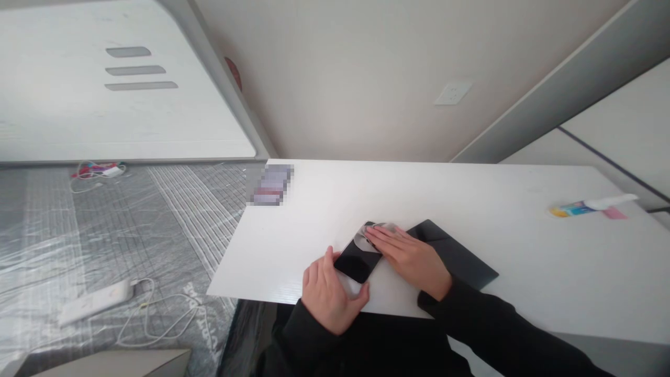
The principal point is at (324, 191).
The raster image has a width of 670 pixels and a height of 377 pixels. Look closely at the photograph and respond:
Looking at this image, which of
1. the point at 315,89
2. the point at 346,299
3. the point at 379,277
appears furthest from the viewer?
the point at 315,89

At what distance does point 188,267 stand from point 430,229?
68.8 cm

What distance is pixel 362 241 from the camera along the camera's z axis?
0.327m

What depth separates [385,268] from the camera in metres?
0.314

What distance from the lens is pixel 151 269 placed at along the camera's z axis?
0.516 m

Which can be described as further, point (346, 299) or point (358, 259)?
point (358, 259)

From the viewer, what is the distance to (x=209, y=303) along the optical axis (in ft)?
1.452

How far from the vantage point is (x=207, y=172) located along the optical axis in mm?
757

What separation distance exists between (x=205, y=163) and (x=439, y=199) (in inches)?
38.14

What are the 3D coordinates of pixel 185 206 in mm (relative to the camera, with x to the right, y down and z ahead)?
(-548, 79, 655)

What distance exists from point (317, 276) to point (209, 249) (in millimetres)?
445

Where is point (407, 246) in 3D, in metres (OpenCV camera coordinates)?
(0.141, 0.126, 0.284)

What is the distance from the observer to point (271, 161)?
514mm

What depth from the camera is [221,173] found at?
2.459 ft

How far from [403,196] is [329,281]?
0.304 meters

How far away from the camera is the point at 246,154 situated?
2.473ft

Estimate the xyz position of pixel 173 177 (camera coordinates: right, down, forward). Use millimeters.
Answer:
(-694, -84, 765)

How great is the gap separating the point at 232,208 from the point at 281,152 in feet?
1.440

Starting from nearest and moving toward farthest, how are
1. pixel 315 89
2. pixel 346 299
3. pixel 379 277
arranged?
1. pixel 346 299
2. pixel 379 277
3. pixel 315 89

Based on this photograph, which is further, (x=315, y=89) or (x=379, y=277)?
(x=315, y=89)

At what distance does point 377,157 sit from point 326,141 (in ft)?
1.021

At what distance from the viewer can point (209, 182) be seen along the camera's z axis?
72.1 cm
